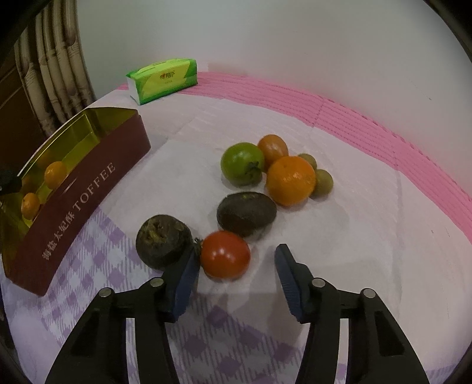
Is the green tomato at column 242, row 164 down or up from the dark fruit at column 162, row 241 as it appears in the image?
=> up
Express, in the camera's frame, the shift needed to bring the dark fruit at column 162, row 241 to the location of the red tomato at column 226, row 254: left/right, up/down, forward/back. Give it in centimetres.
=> right 3.9 cm / down 0.6 cm / back 0.3 cm
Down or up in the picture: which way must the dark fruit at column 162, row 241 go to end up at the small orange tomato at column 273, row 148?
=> up
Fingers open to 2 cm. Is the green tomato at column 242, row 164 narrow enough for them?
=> nope
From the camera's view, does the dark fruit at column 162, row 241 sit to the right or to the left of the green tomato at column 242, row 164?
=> left
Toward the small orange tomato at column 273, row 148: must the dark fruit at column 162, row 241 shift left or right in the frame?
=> right
